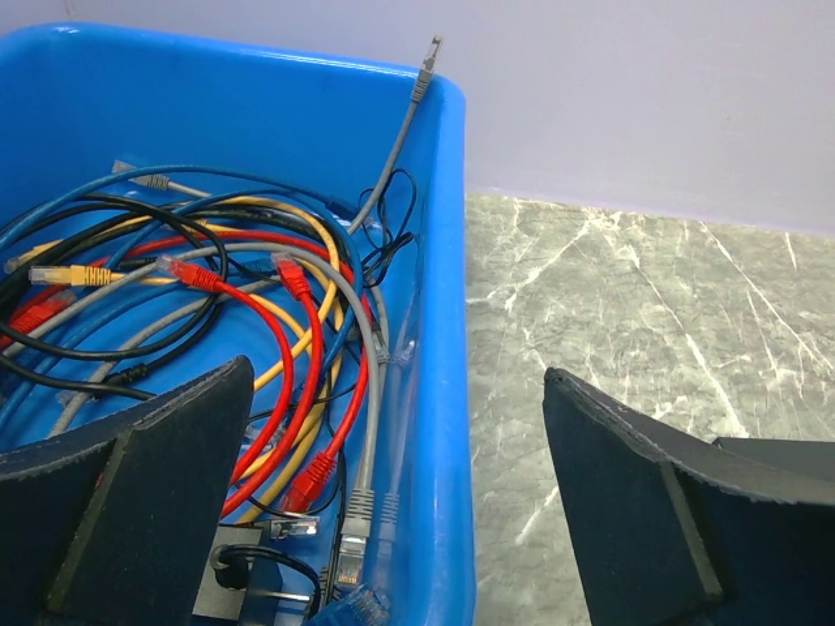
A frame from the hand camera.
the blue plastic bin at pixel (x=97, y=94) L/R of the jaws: left
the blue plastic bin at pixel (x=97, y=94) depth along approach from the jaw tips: 277 millimeters
